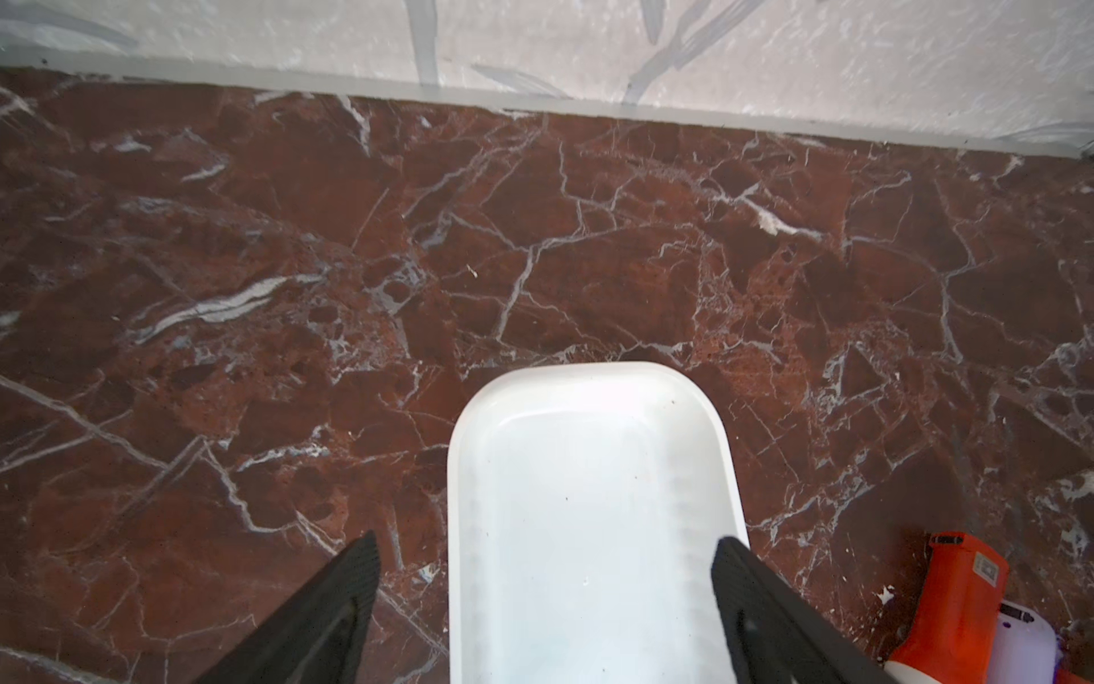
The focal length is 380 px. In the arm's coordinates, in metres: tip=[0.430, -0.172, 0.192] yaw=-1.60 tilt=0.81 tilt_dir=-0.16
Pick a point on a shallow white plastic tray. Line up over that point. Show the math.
Shallow white plastic tray: at (594, 500)
Going straight down, the gripper lands at: (507, 508)
Error right in the picture ≈ 0.061 m
Error up in the picture ≈ 0.005 m
Picture right, in the arm's axes = (cos(yaw), sin(yaw)) = (cos(-1.60), sin(-1.60)) = (-0.029, -1.000)
Picture up, in the arm's axes = (-sin(yaw), cos(yaw)) = (1.000, -0.029)
Move = error right × picture right + error up × picture up = 0.061 × (-0.029, -1.000) + 0.005 × (1.000, -0.029) = (0.003, -0.061) m
Goal = tip + move = (0.430, -0.172) + (0.003, -0.061) = (0.433, -0.233) m
Distance to move = √(0.003² + (-0.061)²) = 0.061 m
Lined up to begin with (within 0.02 m)? 0.061 ≥ 0.02, so no
